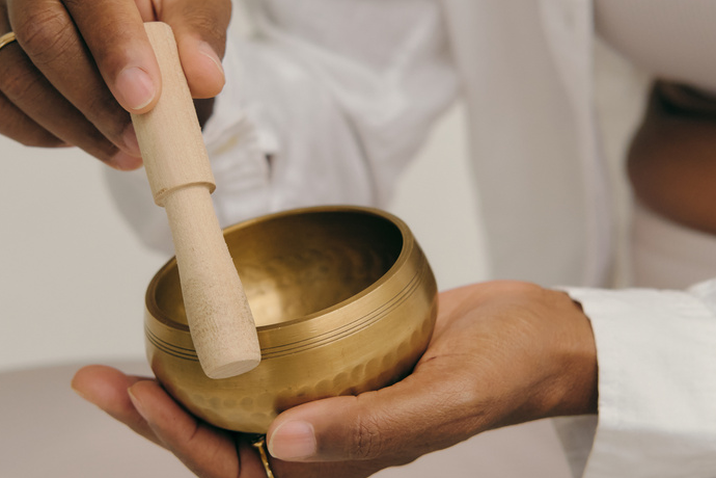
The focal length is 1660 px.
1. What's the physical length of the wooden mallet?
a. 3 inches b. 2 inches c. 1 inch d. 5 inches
d. 5 inches
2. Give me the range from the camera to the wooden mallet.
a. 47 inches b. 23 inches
b. 23 inches
